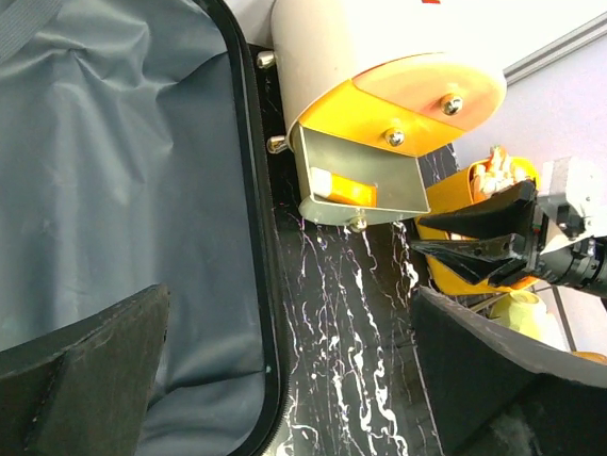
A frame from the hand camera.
lens-to-point (111, 158) distance	37.9 cm
distance camera to point (322, 96)	41.0 cm
point (470, 129) distance to camera	51.1 cm
